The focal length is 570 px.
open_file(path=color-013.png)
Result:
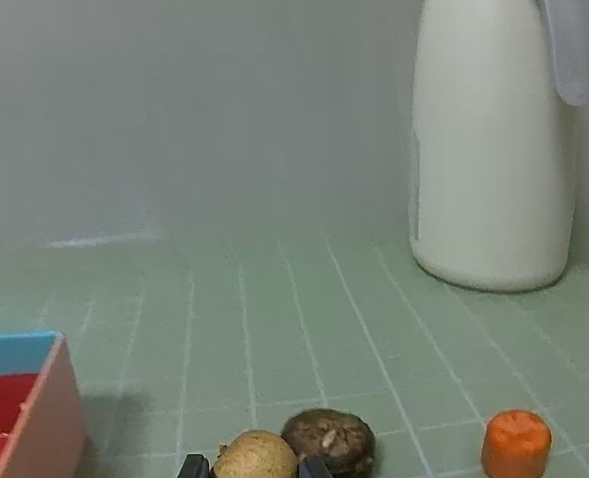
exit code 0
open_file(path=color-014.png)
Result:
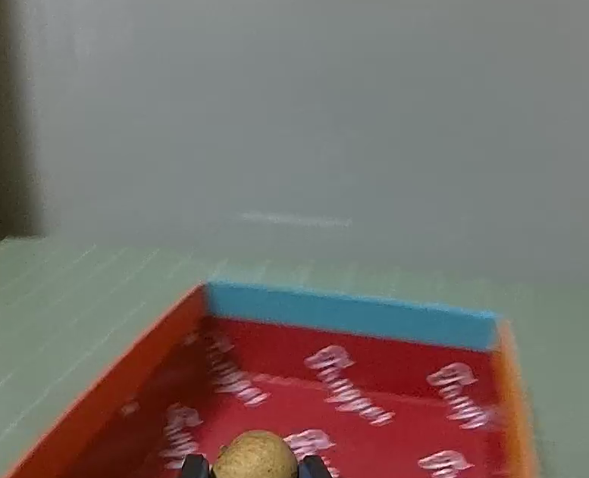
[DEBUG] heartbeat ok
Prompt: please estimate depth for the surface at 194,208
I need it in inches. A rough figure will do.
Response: around 23 in

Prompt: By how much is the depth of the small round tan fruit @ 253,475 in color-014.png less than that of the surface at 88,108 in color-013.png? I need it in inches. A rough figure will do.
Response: 13 in

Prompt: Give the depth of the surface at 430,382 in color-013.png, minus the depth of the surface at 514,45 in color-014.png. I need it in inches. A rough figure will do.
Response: -7 in

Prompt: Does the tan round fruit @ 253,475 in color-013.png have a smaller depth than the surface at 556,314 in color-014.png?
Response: yes

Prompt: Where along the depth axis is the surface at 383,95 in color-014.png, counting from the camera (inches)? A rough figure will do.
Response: around 20 in

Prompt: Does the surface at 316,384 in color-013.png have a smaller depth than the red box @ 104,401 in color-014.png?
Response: no

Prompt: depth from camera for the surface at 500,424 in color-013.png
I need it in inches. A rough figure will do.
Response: around 9 in

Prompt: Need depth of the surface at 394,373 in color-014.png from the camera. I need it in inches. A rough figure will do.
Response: around 12 in

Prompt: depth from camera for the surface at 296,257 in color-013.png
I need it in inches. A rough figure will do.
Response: around 19 in

